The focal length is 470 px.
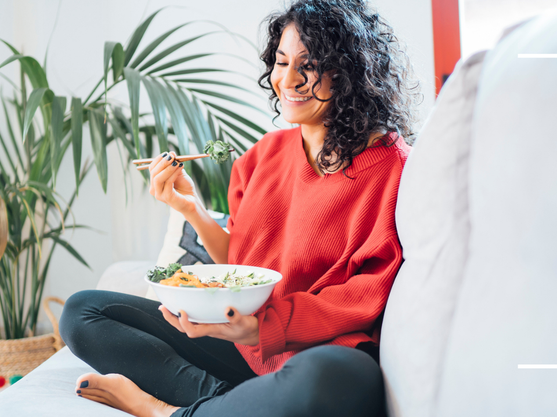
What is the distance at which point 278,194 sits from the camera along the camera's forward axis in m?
1.05

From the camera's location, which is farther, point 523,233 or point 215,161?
point 215,161

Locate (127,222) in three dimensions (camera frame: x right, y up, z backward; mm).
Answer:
(-648, -59, -1984)

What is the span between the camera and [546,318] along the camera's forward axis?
0.54 meters

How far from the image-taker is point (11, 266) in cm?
174

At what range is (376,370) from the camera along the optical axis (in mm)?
718

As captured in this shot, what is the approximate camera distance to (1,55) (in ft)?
5.56

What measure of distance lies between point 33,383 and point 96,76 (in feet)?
4.44

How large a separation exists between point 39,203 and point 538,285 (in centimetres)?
179

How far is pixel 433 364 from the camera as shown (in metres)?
0.64

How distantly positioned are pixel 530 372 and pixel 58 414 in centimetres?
70

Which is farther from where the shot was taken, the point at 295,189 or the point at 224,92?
the point at 224,92

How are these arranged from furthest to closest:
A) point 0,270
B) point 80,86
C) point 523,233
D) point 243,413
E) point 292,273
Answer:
point 80,86 > point 0,270 > point 292,273 > point 243,413 > point 523,233

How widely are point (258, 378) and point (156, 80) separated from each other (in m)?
1.04

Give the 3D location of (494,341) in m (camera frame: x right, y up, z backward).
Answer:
(0.25, -0.16, -0.58)

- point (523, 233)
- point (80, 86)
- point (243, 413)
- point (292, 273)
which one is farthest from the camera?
point (80, 86)

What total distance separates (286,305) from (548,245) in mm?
397

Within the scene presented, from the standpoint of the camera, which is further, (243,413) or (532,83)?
(243,413)

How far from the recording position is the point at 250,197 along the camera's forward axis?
3.53ft

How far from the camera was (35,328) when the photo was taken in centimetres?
156

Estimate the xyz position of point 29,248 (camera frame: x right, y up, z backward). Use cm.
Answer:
(-101, -16, -185)

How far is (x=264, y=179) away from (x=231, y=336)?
44cm

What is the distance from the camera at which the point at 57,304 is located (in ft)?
6.32
